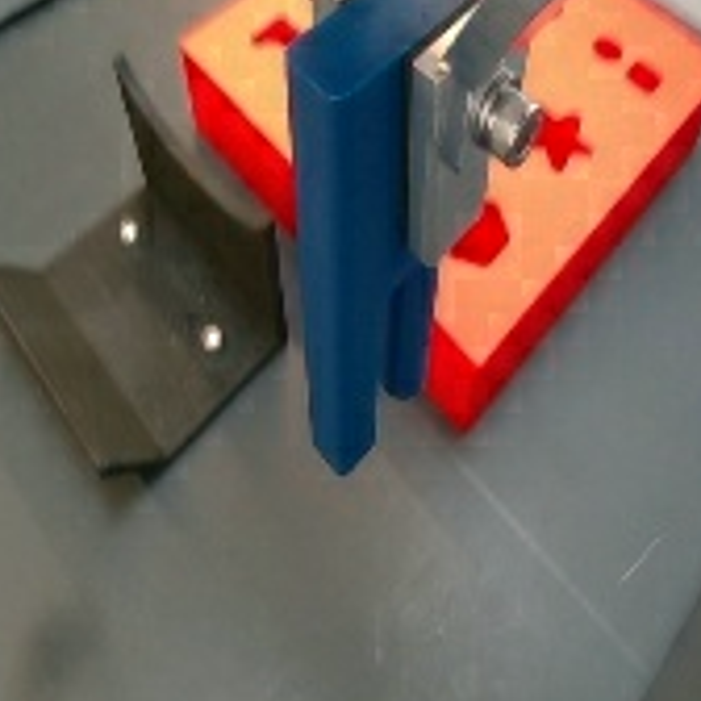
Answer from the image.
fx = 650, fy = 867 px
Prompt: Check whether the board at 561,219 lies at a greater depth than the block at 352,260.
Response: yes

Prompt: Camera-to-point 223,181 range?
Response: 394 mm

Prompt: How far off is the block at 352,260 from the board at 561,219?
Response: 214 mm

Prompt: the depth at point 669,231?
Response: 380 mm

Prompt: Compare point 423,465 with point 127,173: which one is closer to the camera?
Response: point 423,465

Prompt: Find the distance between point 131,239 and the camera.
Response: 365 mm

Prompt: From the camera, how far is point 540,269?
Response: 305 mm

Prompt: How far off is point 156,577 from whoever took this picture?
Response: 299 mm

